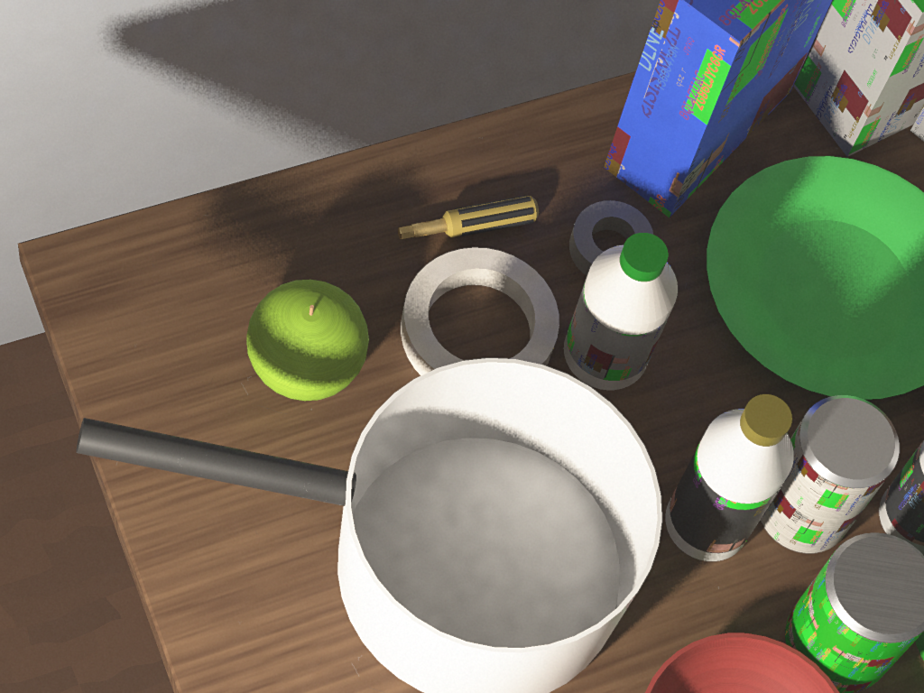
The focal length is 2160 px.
Query: distance camera the can at [832, 473]
Measure in metres. Answer in JSON.
Result: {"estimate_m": 1.38}
Query: how wide is the can at [832, 473], more than 0.045 meters? Answer in JSON.
Result: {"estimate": true}
Query: Depth reading at the roll of tape at [484, 273], in metres? Answer in JSON.
Result: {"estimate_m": 1.54}
Query: how far is it the roll of tape at [484, 273] to the can at [832, 473]
Measure in metres. Answer in JSON.
Result: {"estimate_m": 0.30}
Query: From the camera, how far is the pot, in metres? Answer in JSON.
Result: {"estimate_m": 1.46}
